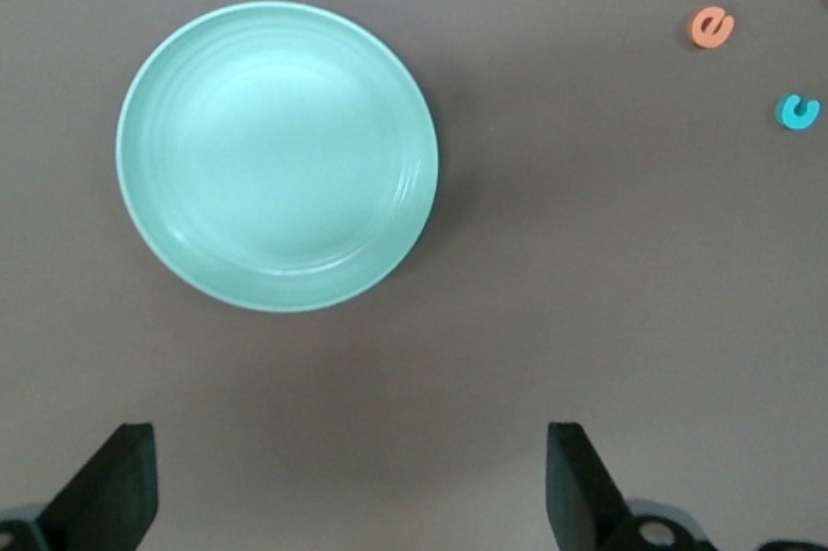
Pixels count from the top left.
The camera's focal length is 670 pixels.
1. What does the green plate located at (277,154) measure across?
The breadth of the green plate located at (277,154) is about 20 cm.
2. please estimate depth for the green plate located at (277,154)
The distance from the camera to the green plate located at (277,154) comes out to 43 cm.
